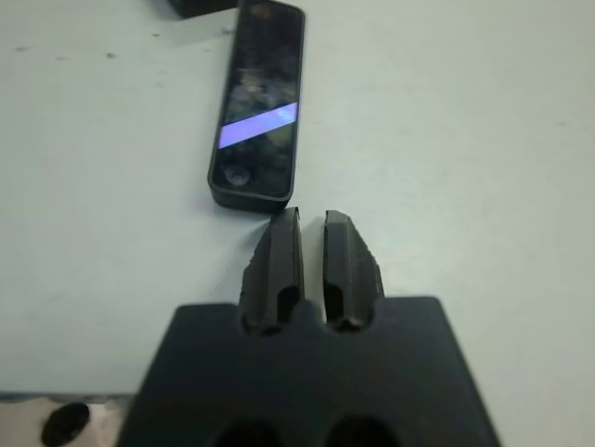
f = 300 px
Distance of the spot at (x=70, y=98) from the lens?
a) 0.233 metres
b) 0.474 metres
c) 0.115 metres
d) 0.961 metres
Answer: c)
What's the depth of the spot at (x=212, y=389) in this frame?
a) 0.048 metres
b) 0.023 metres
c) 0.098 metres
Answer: a)
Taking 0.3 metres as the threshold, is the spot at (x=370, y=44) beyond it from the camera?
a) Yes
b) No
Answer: b)
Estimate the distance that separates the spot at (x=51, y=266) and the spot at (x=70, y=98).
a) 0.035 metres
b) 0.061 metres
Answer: b)
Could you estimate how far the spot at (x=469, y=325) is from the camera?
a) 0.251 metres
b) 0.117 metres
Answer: b)
